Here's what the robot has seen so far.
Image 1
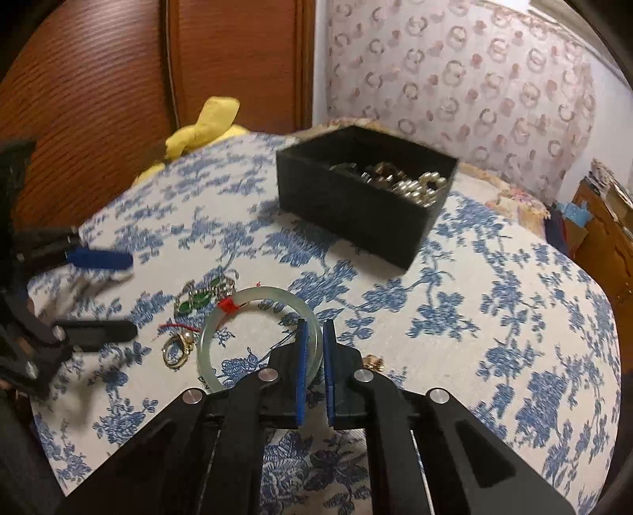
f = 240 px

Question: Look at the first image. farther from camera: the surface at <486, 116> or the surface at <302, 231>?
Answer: surface at <486, 116>

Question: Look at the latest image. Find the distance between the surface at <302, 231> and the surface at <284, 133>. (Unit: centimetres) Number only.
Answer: 120.0

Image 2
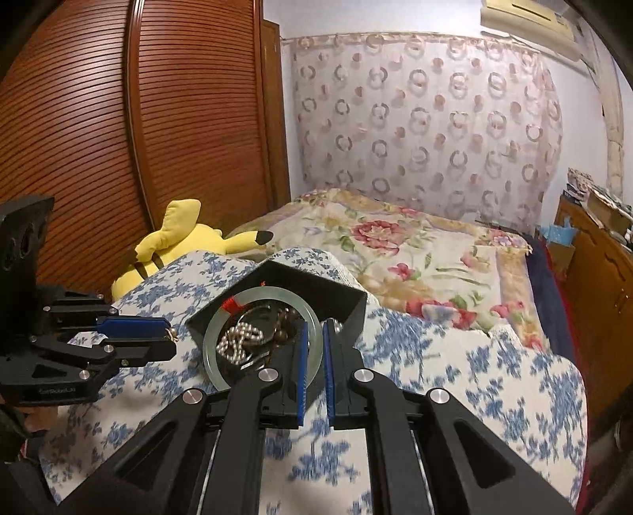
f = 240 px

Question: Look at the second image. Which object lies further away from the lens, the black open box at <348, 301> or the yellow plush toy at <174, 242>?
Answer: yellow plush toy

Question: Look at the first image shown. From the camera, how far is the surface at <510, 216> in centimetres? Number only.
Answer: 75.8

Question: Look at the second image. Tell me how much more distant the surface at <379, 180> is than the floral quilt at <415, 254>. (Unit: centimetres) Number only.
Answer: 101.9

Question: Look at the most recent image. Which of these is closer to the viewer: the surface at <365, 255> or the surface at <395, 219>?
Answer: surface at <365, 255>

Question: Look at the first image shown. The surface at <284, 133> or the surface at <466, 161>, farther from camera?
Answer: surface at <466, 161>

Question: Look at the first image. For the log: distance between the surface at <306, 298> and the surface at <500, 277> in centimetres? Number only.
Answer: 16.9

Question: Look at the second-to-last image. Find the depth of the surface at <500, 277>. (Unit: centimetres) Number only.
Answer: 16.9

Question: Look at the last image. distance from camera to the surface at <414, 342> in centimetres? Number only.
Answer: 23.9

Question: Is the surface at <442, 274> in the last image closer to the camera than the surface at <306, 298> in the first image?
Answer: no

